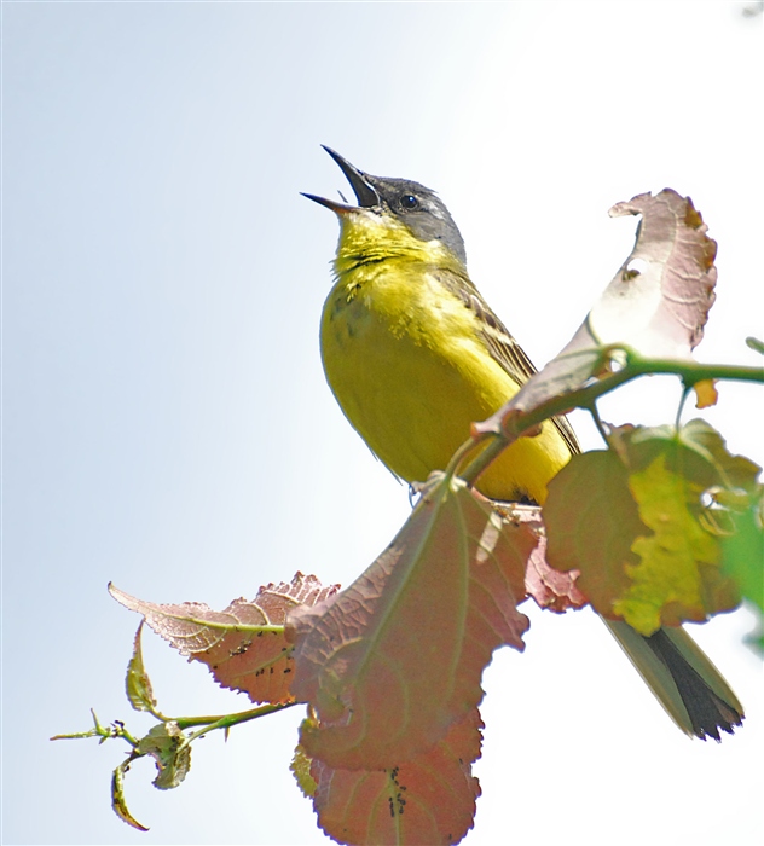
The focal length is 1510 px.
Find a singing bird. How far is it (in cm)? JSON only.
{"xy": [459, 380], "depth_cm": 31.5}
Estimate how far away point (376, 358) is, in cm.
31.9
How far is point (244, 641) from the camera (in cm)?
21.4
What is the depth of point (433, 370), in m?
0.32
